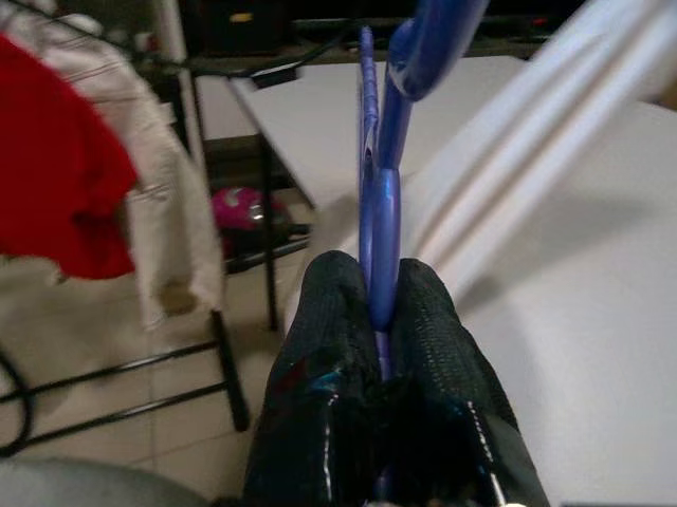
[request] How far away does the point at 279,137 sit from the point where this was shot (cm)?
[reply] about 52.9 cm
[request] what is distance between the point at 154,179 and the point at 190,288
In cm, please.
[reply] about 21.6 cm
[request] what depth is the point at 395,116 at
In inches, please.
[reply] about 3.0 in
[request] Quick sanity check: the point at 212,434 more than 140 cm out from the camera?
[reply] nope
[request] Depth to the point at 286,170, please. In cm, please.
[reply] about 47.0 cm
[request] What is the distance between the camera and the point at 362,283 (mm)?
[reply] about 82 mm
